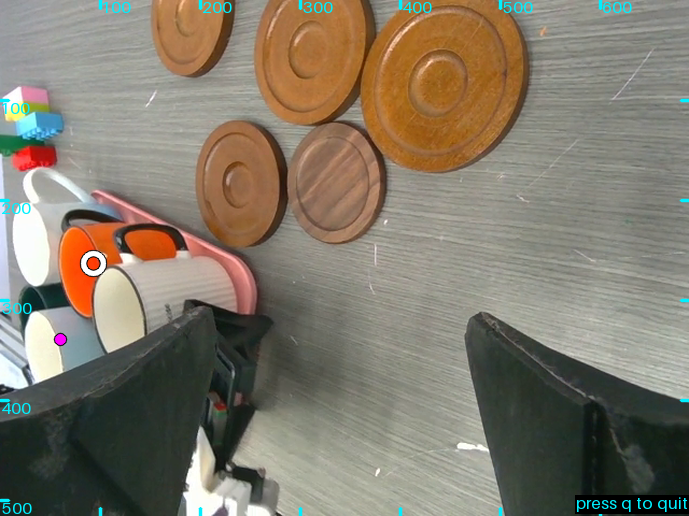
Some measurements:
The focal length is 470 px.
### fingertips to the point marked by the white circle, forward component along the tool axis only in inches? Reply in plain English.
Around 7.1 inches forward.

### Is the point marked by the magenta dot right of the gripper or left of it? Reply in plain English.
Should be left.

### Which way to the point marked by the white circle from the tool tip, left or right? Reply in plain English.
For the point marked by the white circle, it's left.

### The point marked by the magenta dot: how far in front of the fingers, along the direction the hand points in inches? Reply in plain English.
5.2 inches or so.

